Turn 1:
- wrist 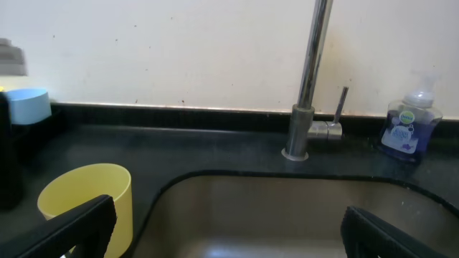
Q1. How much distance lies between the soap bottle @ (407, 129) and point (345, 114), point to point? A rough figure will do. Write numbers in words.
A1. eleven centimetres

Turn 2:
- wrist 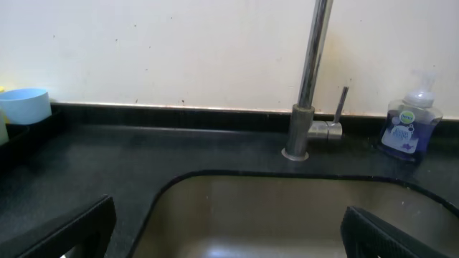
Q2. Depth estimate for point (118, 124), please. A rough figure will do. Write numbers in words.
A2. fifty-one centimetres

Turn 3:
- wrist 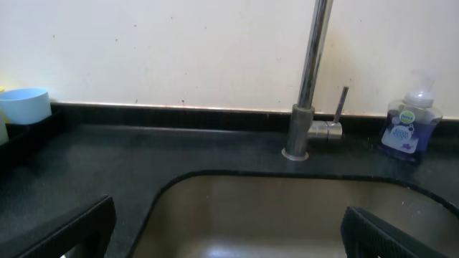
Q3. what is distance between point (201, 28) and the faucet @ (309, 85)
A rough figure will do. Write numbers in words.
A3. twenty-two centimetres

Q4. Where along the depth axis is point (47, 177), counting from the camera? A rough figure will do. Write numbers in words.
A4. thirty-six centimetres

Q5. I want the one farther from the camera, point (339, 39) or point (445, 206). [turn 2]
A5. point (339, 39)

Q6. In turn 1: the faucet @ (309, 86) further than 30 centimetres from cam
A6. yes

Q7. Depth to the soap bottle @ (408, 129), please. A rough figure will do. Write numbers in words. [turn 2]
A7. forty-one centimetres

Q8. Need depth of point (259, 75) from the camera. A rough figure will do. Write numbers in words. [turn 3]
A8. forty-six centimetres

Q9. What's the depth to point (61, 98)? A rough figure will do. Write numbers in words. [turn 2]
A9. fifty centimetres

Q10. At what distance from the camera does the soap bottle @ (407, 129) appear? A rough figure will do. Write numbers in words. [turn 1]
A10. forty-one centimetres

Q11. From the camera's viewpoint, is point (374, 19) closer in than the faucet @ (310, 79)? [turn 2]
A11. no

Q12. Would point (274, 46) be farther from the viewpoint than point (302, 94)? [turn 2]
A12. yes

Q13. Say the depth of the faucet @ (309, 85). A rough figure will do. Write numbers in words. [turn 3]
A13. thirty-six centimetres

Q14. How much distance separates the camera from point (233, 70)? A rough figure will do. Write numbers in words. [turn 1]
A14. forty-six centimetres

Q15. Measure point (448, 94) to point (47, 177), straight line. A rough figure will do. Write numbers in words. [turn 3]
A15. seventy-five centimetres

